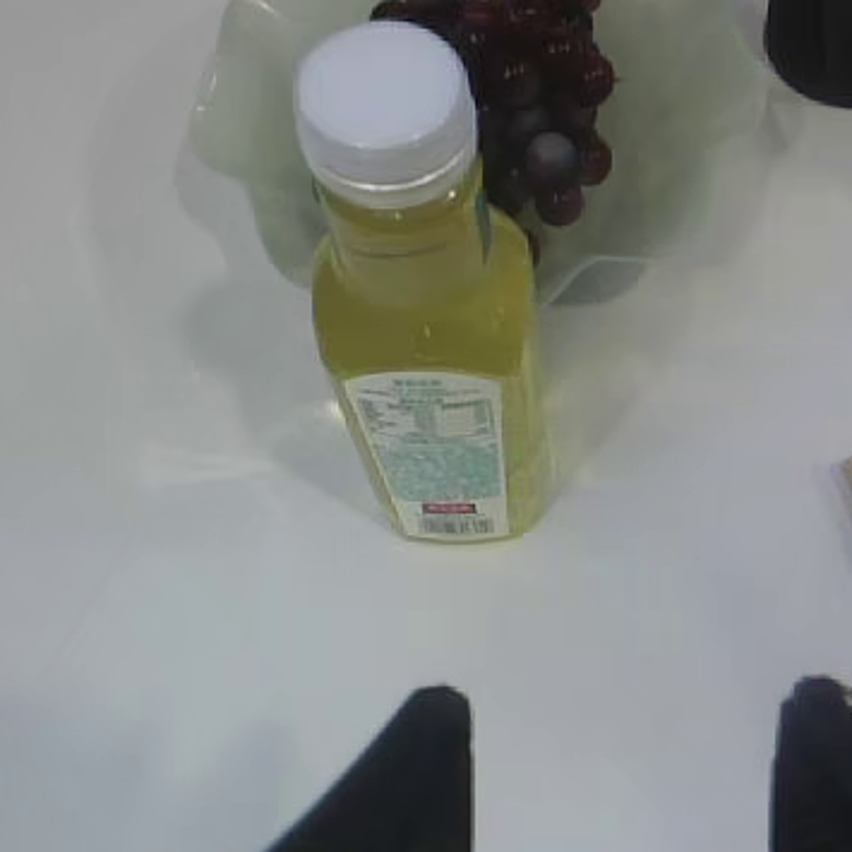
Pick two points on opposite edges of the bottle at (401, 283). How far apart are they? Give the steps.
Actual span ≈ 6.0 cm
Edge pixels: (312, 292), (532, 272)
Span in the image = sqrt((532 - 312)^2 + (292 - 272)^2) = 221 px
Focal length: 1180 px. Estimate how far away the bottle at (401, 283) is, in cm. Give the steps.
Distance from the camera = focal length * actual span / span in the image = 1180 * 6.0 / 221 = 32.0 cm
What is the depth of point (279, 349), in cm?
46.8
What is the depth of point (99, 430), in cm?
45.2
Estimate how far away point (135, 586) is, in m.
0.425
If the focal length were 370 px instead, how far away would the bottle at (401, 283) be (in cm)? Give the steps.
Distance from the camera = focal length * actual span / span in the image = 370 * 6.0 / 221 = 10.0 cm
